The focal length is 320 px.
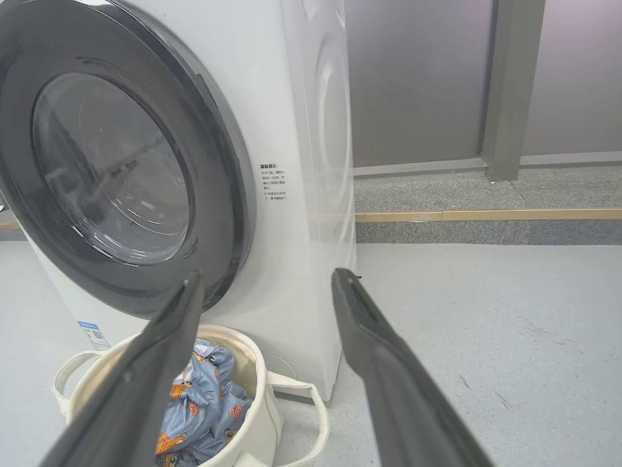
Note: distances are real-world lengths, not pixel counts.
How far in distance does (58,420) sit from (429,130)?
1399mm

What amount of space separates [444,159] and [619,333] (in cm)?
74.9

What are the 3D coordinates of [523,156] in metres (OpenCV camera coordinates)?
(0.735, -0.269, 1.207)

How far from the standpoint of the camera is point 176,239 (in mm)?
514

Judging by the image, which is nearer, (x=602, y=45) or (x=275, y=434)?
(x=275, y=434)

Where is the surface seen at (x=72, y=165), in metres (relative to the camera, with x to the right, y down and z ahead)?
(-0.423, -0.121, 0.510)

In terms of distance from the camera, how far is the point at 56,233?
0.528m

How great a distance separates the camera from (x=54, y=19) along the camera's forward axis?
32.7cm

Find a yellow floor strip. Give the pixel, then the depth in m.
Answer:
[504,213], 1.025 m

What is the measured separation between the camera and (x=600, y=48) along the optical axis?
1.005m

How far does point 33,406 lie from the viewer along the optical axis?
0.666m

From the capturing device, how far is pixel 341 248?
670mm

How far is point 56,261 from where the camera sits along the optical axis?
547mm

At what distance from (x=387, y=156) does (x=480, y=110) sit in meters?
0.337

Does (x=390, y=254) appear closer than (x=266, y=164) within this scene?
No

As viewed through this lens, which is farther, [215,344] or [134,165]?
[215,344]

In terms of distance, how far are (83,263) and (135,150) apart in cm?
24.8

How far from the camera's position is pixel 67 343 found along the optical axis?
0.858 m
